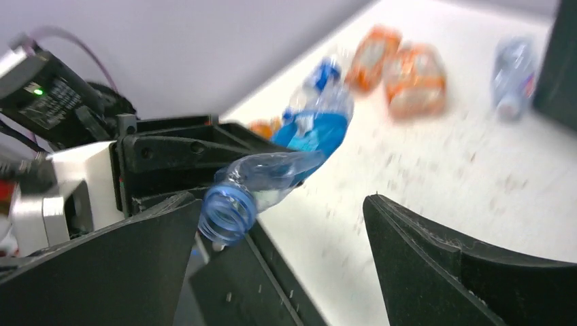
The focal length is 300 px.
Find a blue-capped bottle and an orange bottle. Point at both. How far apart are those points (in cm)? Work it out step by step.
Blue-capped bottle: pixel (261, 176), depth: about 19.0 cm
Orange bottle: pixel (381, 41), depth: about 67.9 cm
Offset in the image plane: about 37.4 cm
Depth offset = 67.9 - 19.0 = 48.9 cm
Straight-line distance = sqrt(offset in the image plane^2 + depth offset^2) = sqrt(37.4^2 + 48.9^2) = 61.6 cm
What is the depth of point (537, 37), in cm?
57.5
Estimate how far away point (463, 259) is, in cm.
6.9
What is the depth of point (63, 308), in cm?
6.1
